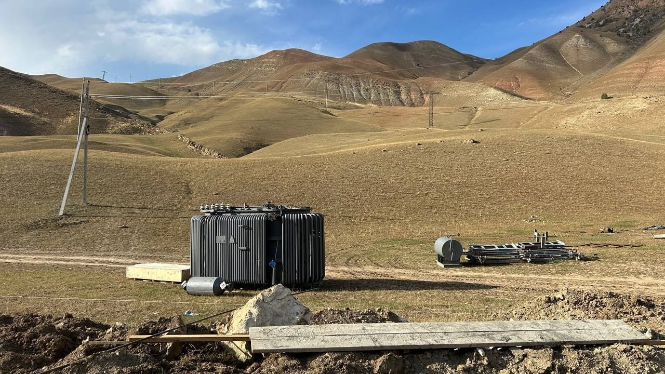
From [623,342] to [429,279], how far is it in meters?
10.3

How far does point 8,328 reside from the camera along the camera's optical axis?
7.93 m

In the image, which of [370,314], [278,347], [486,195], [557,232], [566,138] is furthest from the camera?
[566,138]

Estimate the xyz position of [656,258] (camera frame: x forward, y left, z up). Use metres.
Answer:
(18.97, -13.11, -2.89)

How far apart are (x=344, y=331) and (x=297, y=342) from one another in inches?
30.4

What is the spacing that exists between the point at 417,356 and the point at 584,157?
40708 mm

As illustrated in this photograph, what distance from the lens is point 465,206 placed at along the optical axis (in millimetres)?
32594

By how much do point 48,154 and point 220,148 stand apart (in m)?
33.0

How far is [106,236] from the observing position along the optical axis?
87.8 feet

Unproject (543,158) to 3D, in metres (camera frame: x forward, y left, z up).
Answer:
(41.09, -18.52, 2.53)

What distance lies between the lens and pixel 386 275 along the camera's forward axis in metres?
17.9

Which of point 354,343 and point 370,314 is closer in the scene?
point 354,343

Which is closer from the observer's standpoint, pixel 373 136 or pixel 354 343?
pixel 354 343

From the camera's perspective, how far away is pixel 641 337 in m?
6.86

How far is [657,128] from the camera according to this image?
61.7 meters

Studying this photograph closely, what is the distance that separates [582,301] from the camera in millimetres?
9477

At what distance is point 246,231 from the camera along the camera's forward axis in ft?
48.8

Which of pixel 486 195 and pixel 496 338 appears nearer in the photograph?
pixel 496 338

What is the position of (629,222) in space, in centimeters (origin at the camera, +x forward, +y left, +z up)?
(2869, -1821, -215)

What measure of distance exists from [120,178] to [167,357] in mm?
33650

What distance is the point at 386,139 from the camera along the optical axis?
196 feet

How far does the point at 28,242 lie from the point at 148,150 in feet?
139

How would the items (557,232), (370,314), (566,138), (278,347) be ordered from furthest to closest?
(566,138)
(557,232)
(370,314)
(278,347)
